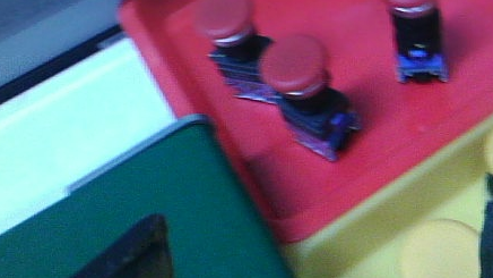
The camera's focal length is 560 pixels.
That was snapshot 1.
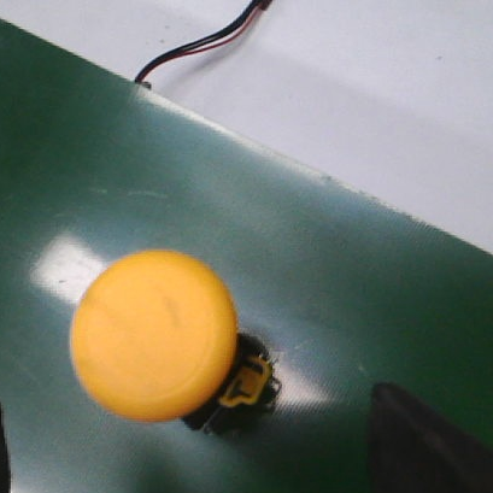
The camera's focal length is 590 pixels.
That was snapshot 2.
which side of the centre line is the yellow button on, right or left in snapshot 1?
right
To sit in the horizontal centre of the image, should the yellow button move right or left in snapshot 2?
right
